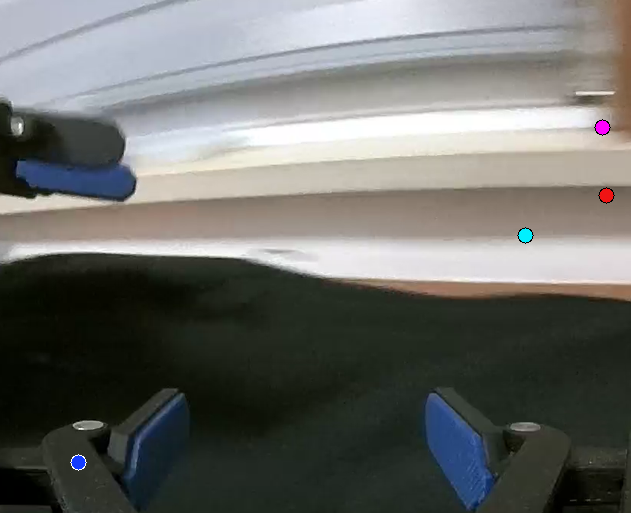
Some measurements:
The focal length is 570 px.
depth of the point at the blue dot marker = 8 centimetres
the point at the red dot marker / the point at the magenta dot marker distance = 5 centimetres
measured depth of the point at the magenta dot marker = 38 centimetres
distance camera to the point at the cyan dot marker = 40 centimetres
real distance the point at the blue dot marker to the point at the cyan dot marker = 38 centimetres
